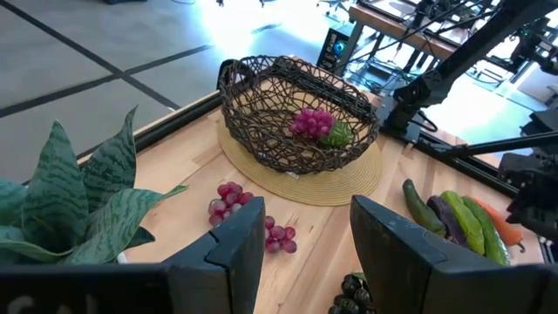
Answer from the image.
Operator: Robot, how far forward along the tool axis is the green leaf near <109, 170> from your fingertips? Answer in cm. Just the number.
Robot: 11.2
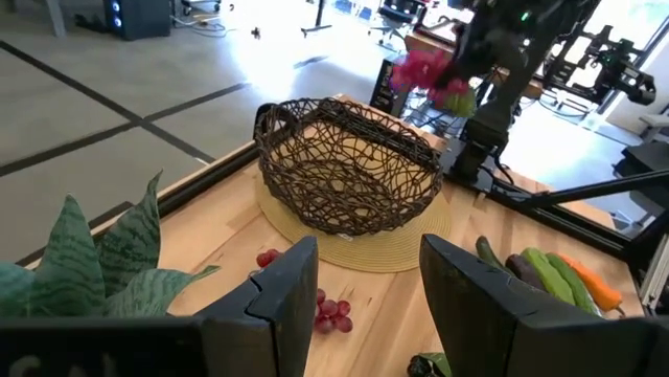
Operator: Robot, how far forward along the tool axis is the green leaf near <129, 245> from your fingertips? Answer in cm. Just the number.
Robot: 11.1
